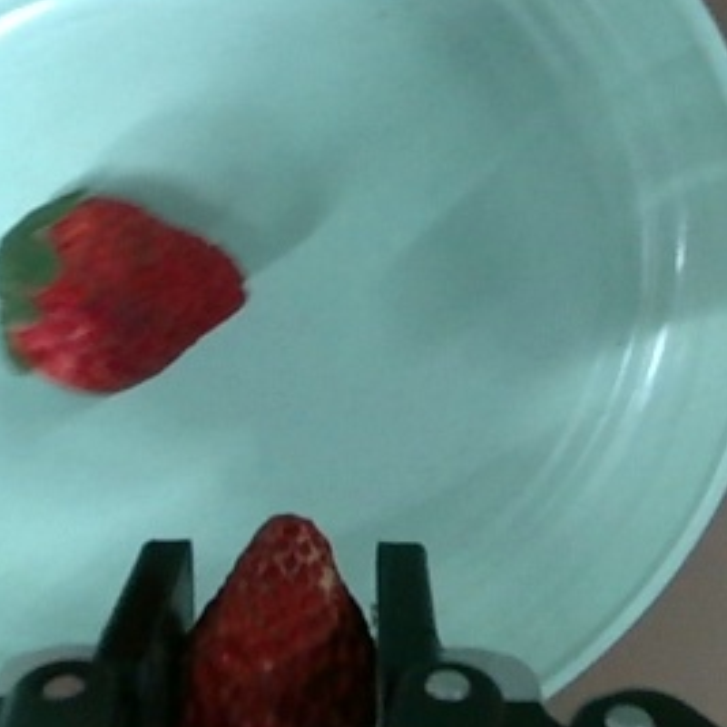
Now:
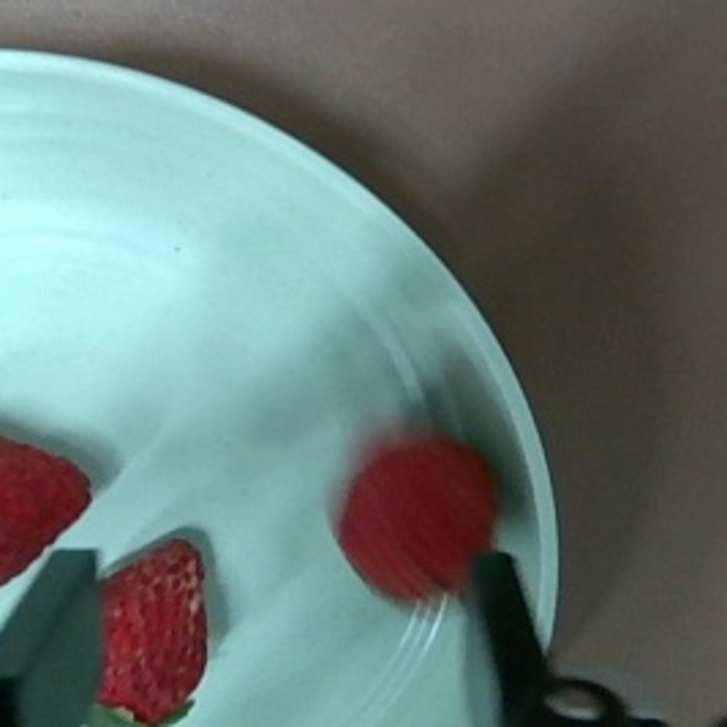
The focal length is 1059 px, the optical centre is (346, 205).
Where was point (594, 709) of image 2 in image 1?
on the gripper
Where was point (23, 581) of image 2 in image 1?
[132, 383]
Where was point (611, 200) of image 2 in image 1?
out of view
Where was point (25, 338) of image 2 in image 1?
[183, 98]
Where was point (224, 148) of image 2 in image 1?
out of view
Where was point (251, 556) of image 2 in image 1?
[396, 371]
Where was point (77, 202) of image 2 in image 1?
out of view
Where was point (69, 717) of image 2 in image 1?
on the gripper
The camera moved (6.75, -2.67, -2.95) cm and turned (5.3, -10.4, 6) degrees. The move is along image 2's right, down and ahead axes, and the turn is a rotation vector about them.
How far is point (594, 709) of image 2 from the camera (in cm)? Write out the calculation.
Same point in image 1: it moves with the camera, so can't triangulate
Depth by eye ≈ 11.2 cm
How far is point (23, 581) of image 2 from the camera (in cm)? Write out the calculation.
Same point in image 1: (132, 383)
Lens distortion: small
Without the rotation = (132, 383) rotated by (-5.3, 10.4, -6) degrees = (349, 493)
Shift in x = 349 - 23 = 326 px
Pixels from centre = 349 - 346 = 3 px
Depth = (focal length × move right - pixels from centre × move ahead) / shift = (1059 × 6.75 - 3 × (-2.95)) / 326 = (7148.25 - (-8.85)) / 326 = 7157.1 / 326 = 22.0 cm
